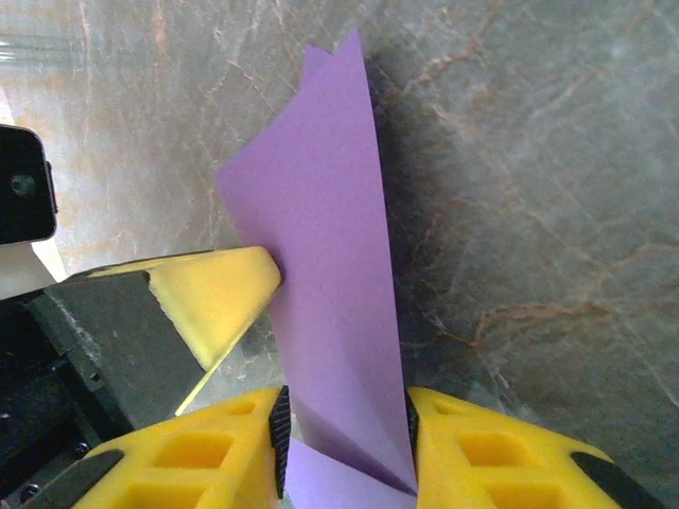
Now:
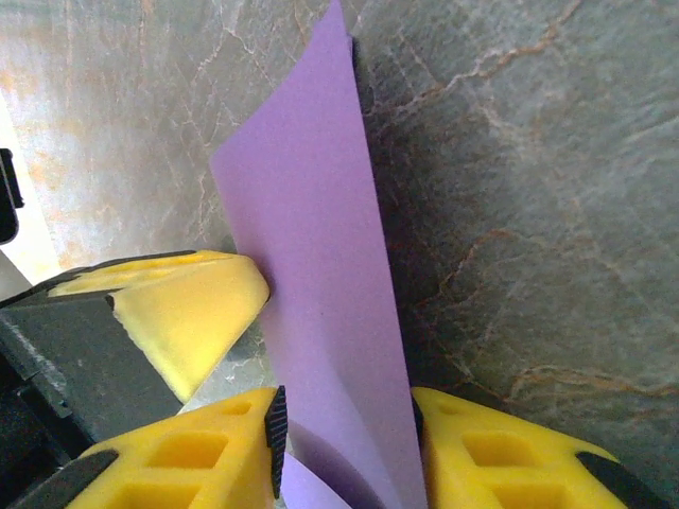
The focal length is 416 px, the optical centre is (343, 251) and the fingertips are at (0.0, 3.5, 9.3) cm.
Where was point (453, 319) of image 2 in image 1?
[426, 281]
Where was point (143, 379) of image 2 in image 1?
[171, 347]
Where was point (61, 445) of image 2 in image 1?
[87, 420]
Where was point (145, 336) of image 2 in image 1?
[176, 308]
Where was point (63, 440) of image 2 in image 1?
[90, 415]
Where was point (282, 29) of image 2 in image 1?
[276, 57]
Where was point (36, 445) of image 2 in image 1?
[64, 419]
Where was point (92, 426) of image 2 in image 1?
[121, 395]
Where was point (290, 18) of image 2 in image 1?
[281, 48]
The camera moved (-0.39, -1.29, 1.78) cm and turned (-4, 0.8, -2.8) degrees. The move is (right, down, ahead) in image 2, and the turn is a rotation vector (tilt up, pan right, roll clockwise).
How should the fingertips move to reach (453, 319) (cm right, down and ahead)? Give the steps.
Same point in image 1: (426, 281)
Lens distortion: small
Without the rotation = (426, 281) rotated by (4, -0.8, 2.8) degrees = (419, 256)
Disparity in y = 256 - 319 = -63 px
Pixels from centre = 256 - 251 = 5 px
Depth = (focal length * move down - pixels from centre * move ahead) / disparity = (416 * (-1.29) - 5 * 1.78) / (-63) = (-536.64 - 8.9) / (-63) = -545.54 / (-63) = 8.7 cm
Right of the camera = (x - centre x) * depth / focal length = (453 - 343) * 8.7 / 416 = 2.3 cm
Down from the camera = (y - centre y) * depth / focal length = (319 - 251) * 8.7 / 416 = 1.4 cm
Offset = (right, down, depth) - fingertips = (2.3, 1.4, 8.7) - (0.0, 3.5, 9.3) = (2.3, -2.1, -0.6) cm
Between the fingers? no
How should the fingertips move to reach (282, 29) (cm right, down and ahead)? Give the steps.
Same point in image 1: (276, 57)
Lens distortion: small, but the parallax is too slight for a reliable depth
Estimated depth: about 10.1 cm
Right of the camera = (x - centre x) * depth / focal length = (282 - 343) * 10.1 / 416 = -1.5 cm
Down from the camera = (y - centre y) * depth / focal length = (29 - 251) * 10.1 / 416 = -5.4 cm
Offset = (right, down, depth) - fingertips = (-1.5, -5.4, 10.1) - (0.0, 3.5, 9.3) = (-1.5, -8.9, 0.8) cm
Between the fingers? no
